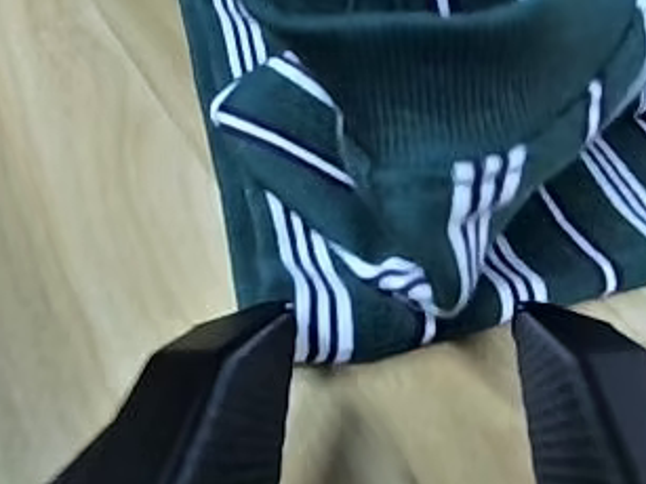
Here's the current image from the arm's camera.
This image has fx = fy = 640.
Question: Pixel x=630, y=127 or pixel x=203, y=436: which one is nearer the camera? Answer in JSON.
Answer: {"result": "pixel x=203, y=436"}

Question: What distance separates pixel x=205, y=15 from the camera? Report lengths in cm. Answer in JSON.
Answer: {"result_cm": 17.9}

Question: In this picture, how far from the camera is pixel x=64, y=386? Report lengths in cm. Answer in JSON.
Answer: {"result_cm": 11.2}

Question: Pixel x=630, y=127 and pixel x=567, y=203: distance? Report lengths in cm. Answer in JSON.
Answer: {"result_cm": 3.3}

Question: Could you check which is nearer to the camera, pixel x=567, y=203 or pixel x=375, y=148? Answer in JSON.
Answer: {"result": "pixel x=375, y=148"}

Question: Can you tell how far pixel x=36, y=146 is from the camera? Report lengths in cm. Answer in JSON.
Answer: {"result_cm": 15.0}

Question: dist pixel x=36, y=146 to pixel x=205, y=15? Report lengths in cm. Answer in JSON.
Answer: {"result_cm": 5.8}

